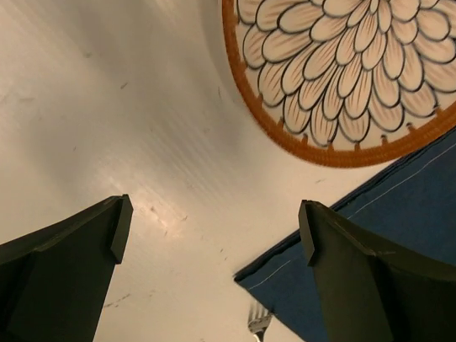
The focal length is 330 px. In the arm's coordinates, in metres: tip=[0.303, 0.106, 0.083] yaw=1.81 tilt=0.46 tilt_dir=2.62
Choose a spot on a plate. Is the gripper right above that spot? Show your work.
Plate: pixel (359, 61)
Going straight down, the gripper lands at: (180, 138)
Gap right in the picture ≈ 0.114 m
Gap up in the picture ≈ 0.042 m
Picture right, in the arm's axes = (cos(yaw), sin(yaw)) = (cos(1.81), sin(1.81)) = (-0.237, 0.972)
Picture up, in the arm's axes = (-sin(yaw), cos(yaw)) = (-0.972, -0.237)
Move = gap right × picture right + gap up × picture up = 0.114 × (-0.237, 0.972) + 0.042 × (-0.972, -0.237) = (-0.068, 0.101) m
Goal = tip + move = (0.303, 0.106) + (-0.068, 0.101) = (0.235, 0.207) m
Length of the move = √((-0.068)² + 0.101²) = 0.122 m
Lined up (within 0.02 m)? 0.122 ≥ 0.02, so no
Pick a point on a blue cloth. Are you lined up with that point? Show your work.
Blue cloth: pixel (423, 203)
Going straight down, the gripper lands at: (180, 138)
Gap right in the picture ≈ 0.235 m
Gap up in the picture ≈ -0.106 m
Picture right, in the arm's axes = (cos(yaw), sin(yaw)) = (cos(1.81), sin(1.81)) = (-0.237, 0.972)
Picture up, in the arm's axes = (-sin(yaw), cos(yaw)) = (-0.972, -0.237)
Move = gap right × picture right + gap up × picture up = 0.235 × (-0.237, 0.972) + (-0.106) × (-0.972, -0.237) = (0.047, 0.254) m
Goal = tip + move = (0.303, 0.106) + (0.047, 0.254) = (0.350, 0.360) m
Length of the move = √(0.047² + 0.254²) = 0.258 m
Lined up (within 0.02 m)? 0.258 ≥ 0.02, so no
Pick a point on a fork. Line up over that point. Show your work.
Fork: pixel (258, 317)
Going straight down, the gripper lands at: (180, 138)
Gap right in the picture ≈ 0.068 m
Gap up in the picture ≈ -0.222 m
Picture right, in the arm's axes = (cos(yaw), sin(yaw)) = (cos(1.81), sin(1.81)) = (-0.237, 0.972)
Picture up, in the arm's axes = (-sin(yaw), cos(yaw)) = (-0.972, -0.237)
Move = gap right × picture right + gap up × picture up = 0.068 × (-0.237, 0.972) + (-0.222) × (-0.972, -0.237) = (0.200, 0.119) m
Goal = tip + move = (0.303, 0.106) + (0.200, 0.119) = (0.503, 0.225) m
Length of the move = √(0.200² + 0.119²) = 0.233 m
Lined up already (within 0.02 m)? 0.233 ≥ 0.02, so no
